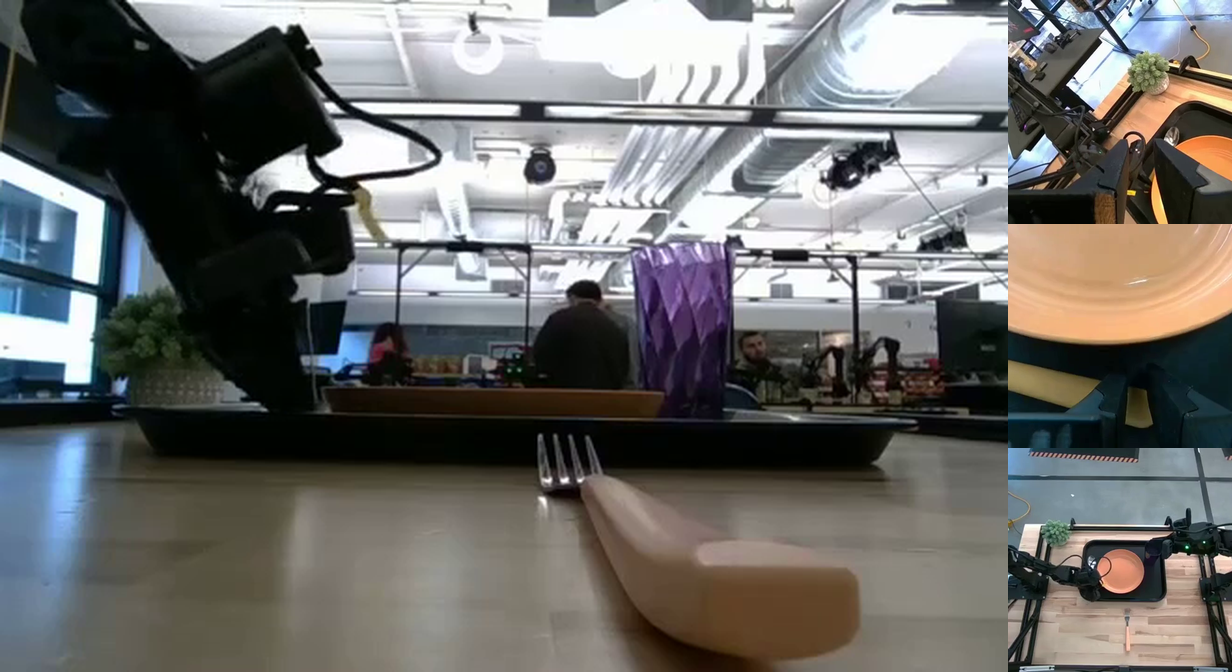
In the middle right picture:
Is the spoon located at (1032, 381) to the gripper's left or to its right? Left
